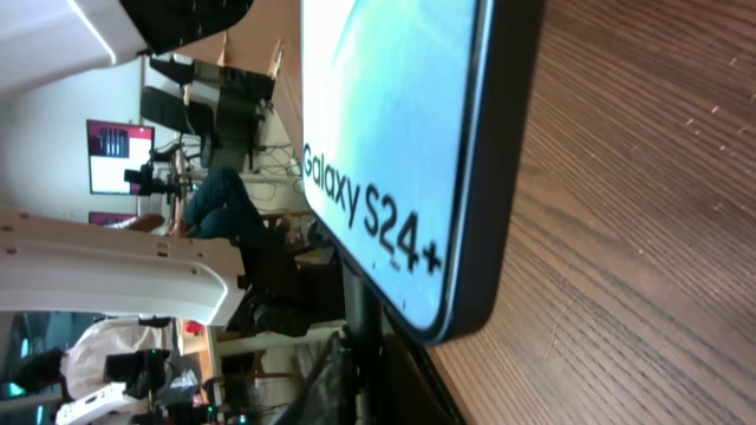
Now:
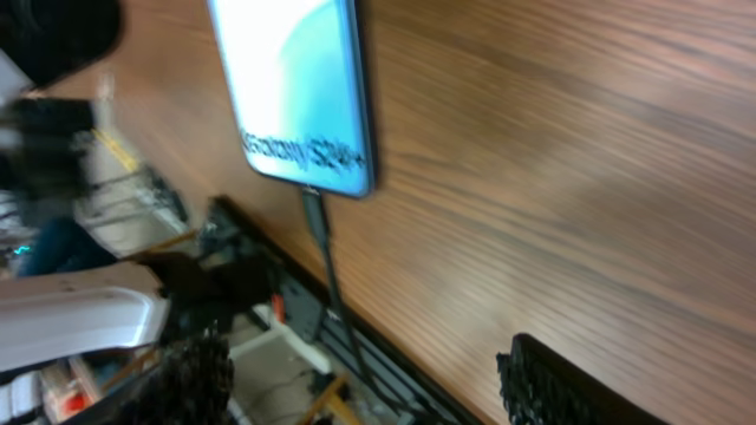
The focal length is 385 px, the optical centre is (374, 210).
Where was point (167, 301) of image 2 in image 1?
[243, 292]
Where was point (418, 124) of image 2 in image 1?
[580, 175]
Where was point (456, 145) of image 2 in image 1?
[629, 218]
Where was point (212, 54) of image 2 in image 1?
hidden
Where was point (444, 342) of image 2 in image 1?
out of view
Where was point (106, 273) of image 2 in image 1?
[202, 246]
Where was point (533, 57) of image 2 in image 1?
out of view
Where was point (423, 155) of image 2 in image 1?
[575, 217]
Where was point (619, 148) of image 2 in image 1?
out of view
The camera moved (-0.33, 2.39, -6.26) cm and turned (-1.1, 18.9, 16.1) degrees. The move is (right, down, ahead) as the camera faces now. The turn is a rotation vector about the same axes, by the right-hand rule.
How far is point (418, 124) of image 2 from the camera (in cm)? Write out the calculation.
Match in image 1: (580, 175)
Lens distortion: small
With the camera's turn undone = (580, 175) rotated by (1.1, -18.9, -16.1) degrees = (422, 138)
Shift in y = 138 - 124 = 14 px
Pixels from centre = 138 - 210 = -72 px
Depth = (focal length * move down - pixels from centre * move ahead) / shift = (385 * 2.39 - (-72) * (-6.26)) / 14 = (920.15 - 450.72) / 14 = 469.43 / 14 = 33.5 cm
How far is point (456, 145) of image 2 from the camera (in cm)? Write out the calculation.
Match in image 1: (629, 218)
Lens distortion: small
With the camera's turn undone = (629, 218) rotated by (1.1, -18.9, -16.1) degrees = (469, 165)
Shift in y = 165 - 145 = 20 px
Pixels from centre = 165 - 210 = -45 px
Depth = (focal length * move down - pixels from centre * move ahead) / shift = (385 * 2.39 - (-45) * (-6.26)) / 20 = (920.15 - 281.7) / 20 = 638.45 / 20 = 31.9 cm
